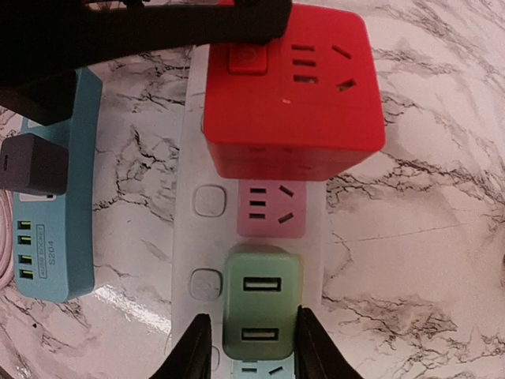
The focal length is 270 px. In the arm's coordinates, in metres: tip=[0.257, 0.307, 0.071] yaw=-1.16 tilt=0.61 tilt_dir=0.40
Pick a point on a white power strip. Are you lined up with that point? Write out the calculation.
White power strip: at (206, 234)
Where the gripper would land if it went straight down: (249, 325)
Offset right in the picture ≈ -0.020 m
Offset up in the picture ≈ 0.034 m
Picture right, in the arm's axes = (cos(yaw), sin(yaw)) = (cos(-1.16), sin(-1.16)) = (0.399, -0.917)
Picture up, in the arm's axes = (-sin(yaw), cos(yaw)) = (0.917, 0.399)
Move = offset right × picture right + offset up × picture up = -0.020 × (0.399, -0.917) + 0.034 × (0.917, 0.399) = (0.023, 0.032) m
Goal = tip + move = (0.257, 0.307) + (0.023, 0.032) = (0.280, 0.339) m
Distance to move = √(0.023² + 0.032²) = 0.039 m
Lined up (within 0.02 m)? 0.039 ≥ 0.02, so no
